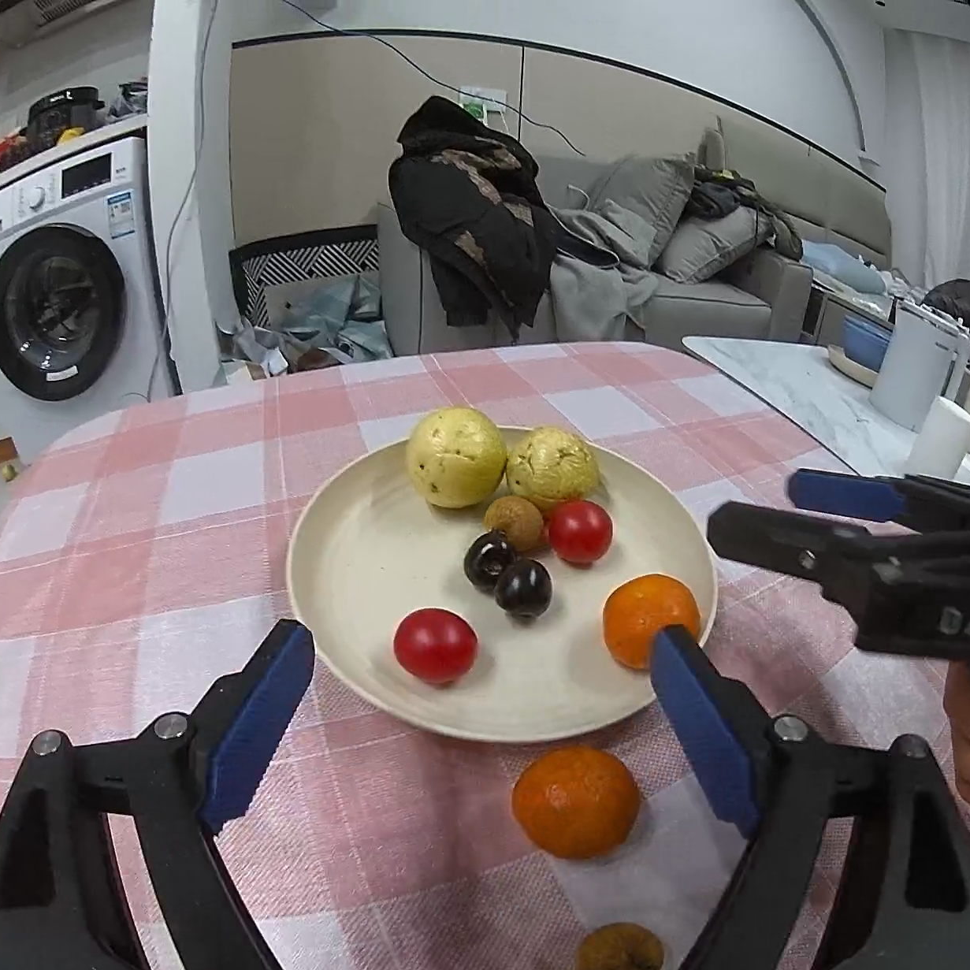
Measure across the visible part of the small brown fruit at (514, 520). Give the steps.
True size ~ 3.3 cm
Edge pixels: (491, 504), (546, 542)
Apparent size = sqrt((546 - 491)**2 + (542 - 504)**2) = 67 px
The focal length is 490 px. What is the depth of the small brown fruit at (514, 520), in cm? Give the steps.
Distance = focal length * true size / apparent size = 490 * 3.3 / 67 = 24.1 cm
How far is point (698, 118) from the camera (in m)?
1.614
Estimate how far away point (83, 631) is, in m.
0.178
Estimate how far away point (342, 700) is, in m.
0.175
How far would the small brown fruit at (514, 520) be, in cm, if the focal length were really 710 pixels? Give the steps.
Distance = focal length * true size / apparent size = 710 * 3.3 / 67 = 35.0 cm
